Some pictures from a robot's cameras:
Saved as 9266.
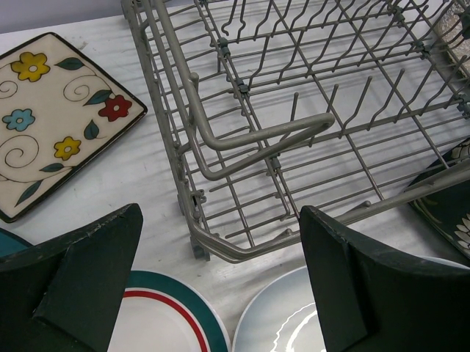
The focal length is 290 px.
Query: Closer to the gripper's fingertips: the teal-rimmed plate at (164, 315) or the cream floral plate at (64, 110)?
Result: The teal-rimmed plate.
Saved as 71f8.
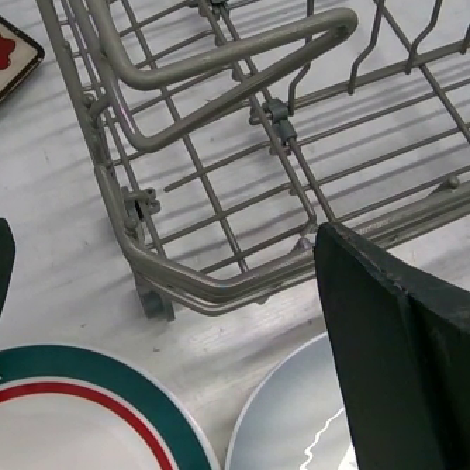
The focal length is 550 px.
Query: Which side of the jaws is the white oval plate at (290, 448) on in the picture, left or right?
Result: Right.
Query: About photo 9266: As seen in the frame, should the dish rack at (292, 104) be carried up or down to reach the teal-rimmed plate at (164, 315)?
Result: Down.
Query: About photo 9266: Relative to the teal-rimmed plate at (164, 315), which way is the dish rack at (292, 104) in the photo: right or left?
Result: Right.
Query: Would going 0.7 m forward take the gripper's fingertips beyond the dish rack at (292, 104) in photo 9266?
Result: Yes.
